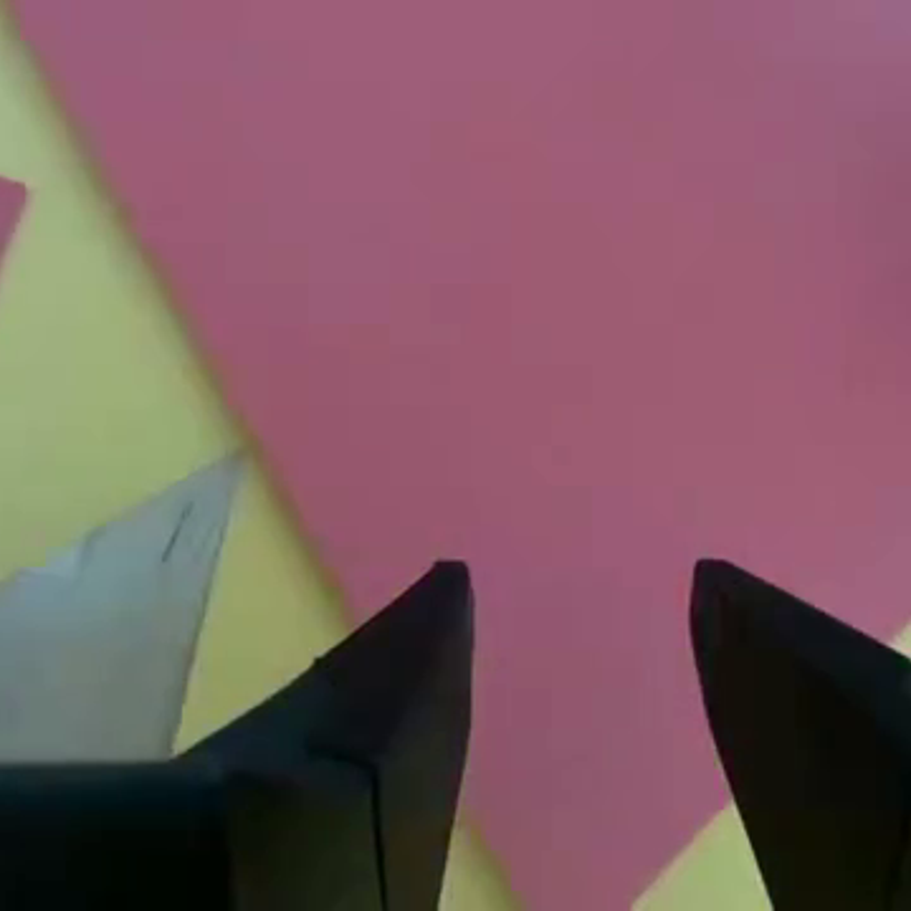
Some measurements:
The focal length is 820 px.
Question: how far is the top pink-red sheet @ (666, 287) off the gripper centerline, left or right?
Answer: From here, 0.023 m to the right.

Question: how far is the yellow sheet @ (87, 421) off the gripper centerline, left or right?
Answer: From here, 0.079 m to the left.

Question: how far do the fingers have to go forward to get to the top pink-red sheet @ (666, 287)
Answer: Still 0.090 m.

Question: Up or down, going by the wrist camera, to point the end effector at the top pink-red sheet @ (666, 287)?
Answer: It's up.

